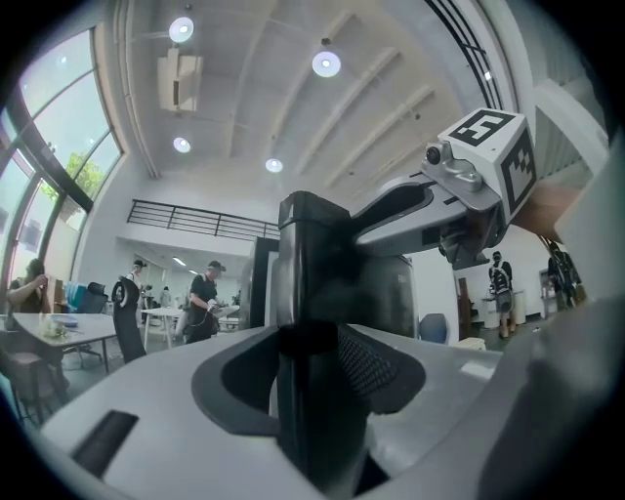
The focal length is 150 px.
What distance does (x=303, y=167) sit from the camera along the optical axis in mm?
5257

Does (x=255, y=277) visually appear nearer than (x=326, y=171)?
Yes

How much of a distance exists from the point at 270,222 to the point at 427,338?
5.169m

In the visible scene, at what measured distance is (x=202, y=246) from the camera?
12.266 feet

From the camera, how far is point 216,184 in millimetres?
4265

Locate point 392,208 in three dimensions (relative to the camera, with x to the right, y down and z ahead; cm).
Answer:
(9.0, -4.8, 15.2)

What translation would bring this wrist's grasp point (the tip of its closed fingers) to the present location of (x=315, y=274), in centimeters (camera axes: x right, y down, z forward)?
(-0.5, -3.5, 0.3)

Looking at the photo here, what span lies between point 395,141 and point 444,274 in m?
5.006

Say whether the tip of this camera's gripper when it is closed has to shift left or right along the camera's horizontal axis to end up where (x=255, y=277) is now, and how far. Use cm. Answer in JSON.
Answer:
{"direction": "left", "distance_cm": 9.1}

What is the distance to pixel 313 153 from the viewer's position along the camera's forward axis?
15.874 ft

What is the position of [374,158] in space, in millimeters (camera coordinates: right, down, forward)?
(2359, -3508, 4818)

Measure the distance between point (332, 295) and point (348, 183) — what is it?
22.233 ft

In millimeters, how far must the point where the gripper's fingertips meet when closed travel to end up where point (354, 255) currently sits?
61

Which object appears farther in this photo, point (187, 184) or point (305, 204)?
point (187, 184)

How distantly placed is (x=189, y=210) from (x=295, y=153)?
160.25 inches

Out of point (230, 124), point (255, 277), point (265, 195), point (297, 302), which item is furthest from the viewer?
point (265, 195)

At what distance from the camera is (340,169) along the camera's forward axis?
17.349 ft

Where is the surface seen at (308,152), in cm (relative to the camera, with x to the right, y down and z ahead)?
(-14.5, -351.1, 469.4)

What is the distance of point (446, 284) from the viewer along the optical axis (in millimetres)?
1558

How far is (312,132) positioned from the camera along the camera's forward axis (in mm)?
4091

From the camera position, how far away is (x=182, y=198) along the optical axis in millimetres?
3643

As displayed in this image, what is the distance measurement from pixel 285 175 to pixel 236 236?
321.0cm

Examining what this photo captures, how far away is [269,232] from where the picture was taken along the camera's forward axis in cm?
489.6

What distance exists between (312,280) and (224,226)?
499.0cm

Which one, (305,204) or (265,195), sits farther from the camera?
(265,195)

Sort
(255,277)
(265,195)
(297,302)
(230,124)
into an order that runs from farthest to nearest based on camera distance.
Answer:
(265,195) > (230,124) > (255,277) > (297,302)
